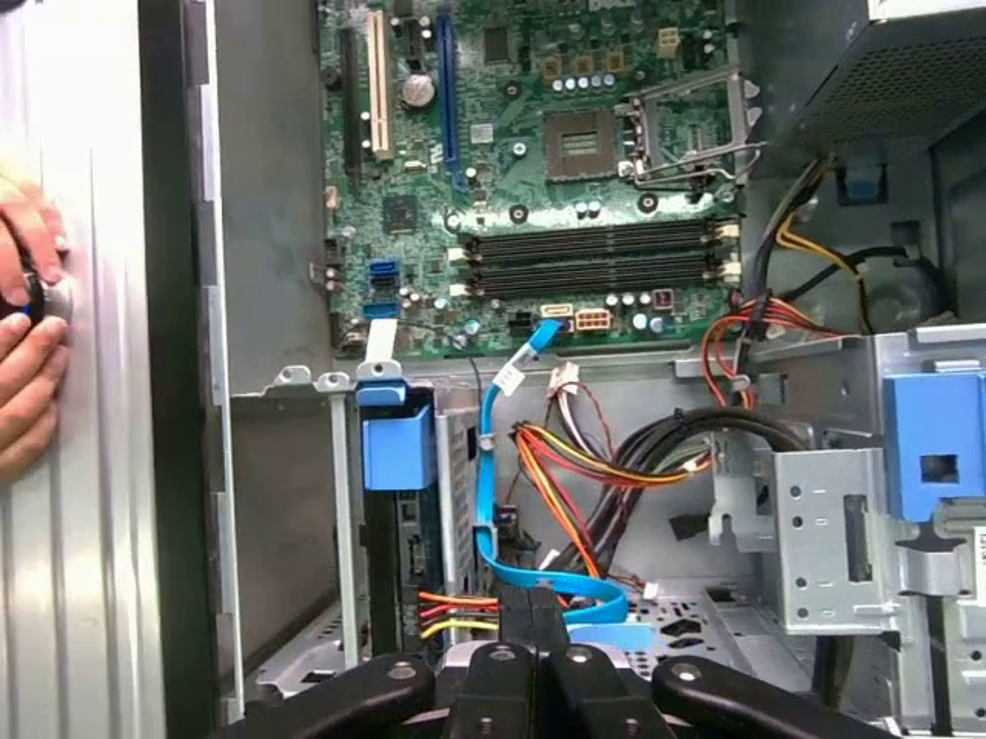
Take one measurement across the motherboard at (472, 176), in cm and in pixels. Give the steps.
Physical size ≈ 24.6 cm
Edge pixels: (326, 180), (744, 171)
Apparent size = √((744 - 326)² + (180 - 171)²) = 418 px
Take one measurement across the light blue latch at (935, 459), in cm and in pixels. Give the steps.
Physical size ≈ 4.2 cm
Edge pixels: (935, 374), (935, 510)
Apparent size = 510 - 374 = 136 px
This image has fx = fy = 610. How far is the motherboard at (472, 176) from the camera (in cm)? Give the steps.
Depth = focal length · physical size / apparent size = 610 · 24.6 / 418 = 35.9 cm
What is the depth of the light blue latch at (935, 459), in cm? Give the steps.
Depth = focal length · physical size / apparent size = 610 · 4.2 / 136 = 18.8 cm
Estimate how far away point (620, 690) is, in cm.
9.8
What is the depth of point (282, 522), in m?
0.31
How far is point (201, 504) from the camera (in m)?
0.22
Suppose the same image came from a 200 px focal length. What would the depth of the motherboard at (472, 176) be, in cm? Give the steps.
Depth = focal length · physical size / apparent size = 200 · 24.6 / 418 = 11.8 cm
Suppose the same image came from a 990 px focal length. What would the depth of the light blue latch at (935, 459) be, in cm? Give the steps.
Depth = focal length · physical size / apparent size = 990 · 4.2 / 136 = 30.6 cm
